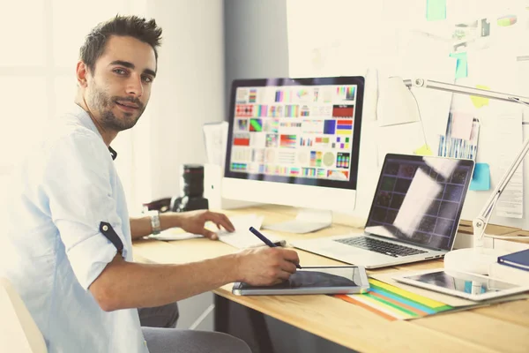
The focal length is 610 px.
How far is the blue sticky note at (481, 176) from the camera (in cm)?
192.2
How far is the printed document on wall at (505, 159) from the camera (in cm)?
184.0
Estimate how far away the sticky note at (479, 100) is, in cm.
190.1
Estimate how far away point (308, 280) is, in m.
1.351
